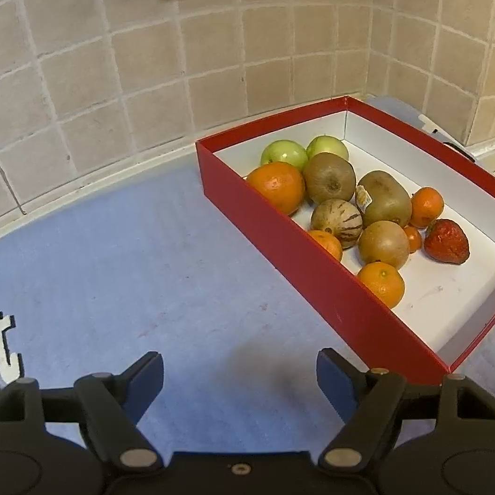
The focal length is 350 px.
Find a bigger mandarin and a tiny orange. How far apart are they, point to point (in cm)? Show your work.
Bigger mandarin: pixel (279, 182), depth ≈ 30.5 cm
Tiny orange: pixel (380, 277), depth ≈ 24.9 cm
Offset in the image plane ≈ 11.0 cm
Depth offset = 30.5 - 24.9 = 5.6 cm
Straight-line distance = sqrt(offset in the image plane^2 + depth offset^2) = sqrt(11.0^2 + 5.6^2) = 12.3 cm
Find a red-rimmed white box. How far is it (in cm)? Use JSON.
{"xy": [451, 305], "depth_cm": 26.1}
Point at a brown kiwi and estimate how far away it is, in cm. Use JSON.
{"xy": [328, 176], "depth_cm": 30.4}
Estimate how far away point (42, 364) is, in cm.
25.2
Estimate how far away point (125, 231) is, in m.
0.342
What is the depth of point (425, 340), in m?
0.243
